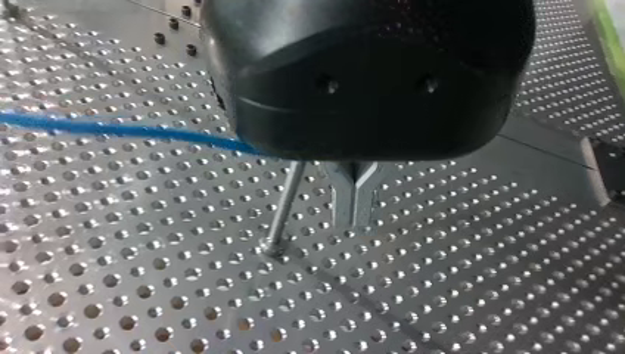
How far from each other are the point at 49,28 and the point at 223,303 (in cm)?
29.7

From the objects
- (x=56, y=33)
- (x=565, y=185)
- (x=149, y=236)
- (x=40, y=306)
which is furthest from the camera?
(x=565, y=185)

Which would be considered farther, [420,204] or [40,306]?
[420,204]

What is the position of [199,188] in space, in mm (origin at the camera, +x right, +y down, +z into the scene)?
(-82, 1, 317)

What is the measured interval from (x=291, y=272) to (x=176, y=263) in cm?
7.2

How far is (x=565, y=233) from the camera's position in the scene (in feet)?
1.270

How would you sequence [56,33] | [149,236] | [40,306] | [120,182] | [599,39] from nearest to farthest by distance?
[40,306] < [149,236] < [120,182] < [56,33] < [599,39]

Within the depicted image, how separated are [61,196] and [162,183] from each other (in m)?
0.062

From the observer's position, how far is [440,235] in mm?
352

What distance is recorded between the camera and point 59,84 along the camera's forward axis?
0.347 m

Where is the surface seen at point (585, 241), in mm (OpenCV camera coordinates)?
(232, 47, 387)

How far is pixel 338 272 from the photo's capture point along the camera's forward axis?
0.300 metres

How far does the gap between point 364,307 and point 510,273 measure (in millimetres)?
127

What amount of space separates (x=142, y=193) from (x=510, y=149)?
1.139 feet

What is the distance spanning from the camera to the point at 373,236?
1.080ft

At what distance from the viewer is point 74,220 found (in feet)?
0.907

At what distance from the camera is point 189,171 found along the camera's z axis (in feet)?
1.065

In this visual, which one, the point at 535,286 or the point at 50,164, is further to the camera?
the point at 535,286

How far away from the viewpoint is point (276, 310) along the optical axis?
0.272 meters

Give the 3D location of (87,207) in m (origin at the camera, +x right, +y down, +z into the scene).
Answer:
(-0.146, 0.013, 0.287)

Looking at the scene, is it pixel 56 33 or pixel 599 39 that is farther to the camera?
pixel 599 39

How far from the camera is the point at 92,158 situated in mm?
310

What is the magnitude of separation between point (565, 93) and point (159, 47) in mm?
477
